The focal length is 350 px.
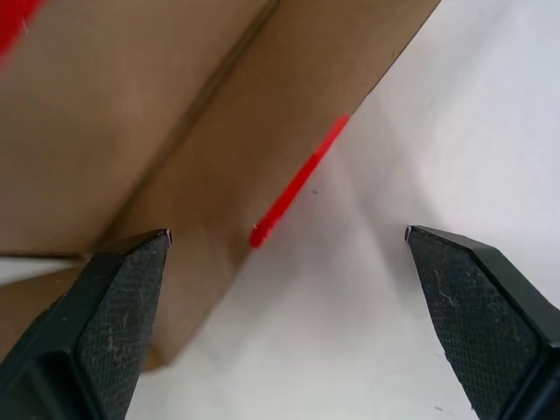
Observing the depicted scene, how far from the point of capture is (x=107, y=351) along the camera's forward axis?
0.063 metres

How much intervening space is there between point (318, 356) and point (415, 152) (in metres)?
0.075

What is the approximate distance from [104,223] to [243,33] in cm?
8.2

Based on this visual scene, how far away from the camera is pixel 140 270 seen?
80mm

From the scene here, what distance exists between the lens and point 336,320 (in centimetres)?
11.4

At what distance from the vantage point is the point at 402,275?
10.8 centimetres

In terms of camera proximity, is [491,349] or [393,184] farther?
[393,184]

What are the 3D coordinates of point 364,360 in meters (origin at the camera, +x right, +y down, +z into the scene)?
(0.029, 0.048, 0.109)

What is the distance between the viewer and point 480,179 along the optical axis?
0.343ft

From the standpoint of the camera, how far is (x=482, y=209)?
10.3 centimetres

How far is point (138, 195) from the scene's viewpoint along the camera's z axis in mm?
122

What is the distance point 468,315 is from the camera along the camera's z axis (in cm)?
7.3

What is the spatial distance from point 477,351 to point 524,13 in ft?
0.339

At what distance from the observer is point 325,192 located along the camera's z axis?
117mm

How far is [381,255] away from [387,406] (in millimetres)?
46

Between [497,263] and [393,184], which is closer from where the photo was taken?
[497,263]

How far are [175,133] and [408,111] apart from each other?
7.9 cm

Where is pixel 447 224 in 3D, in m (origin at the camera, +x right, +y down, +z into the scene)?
(0.054, 0.005, 0.106)

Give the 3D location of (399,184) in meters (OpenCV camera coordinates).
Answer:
(0.041, -0.008, 0.112)

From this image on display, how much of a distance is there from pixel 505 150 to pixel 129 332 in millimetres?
115

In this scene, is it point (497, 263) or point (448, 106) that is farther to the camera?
point (448, 106)
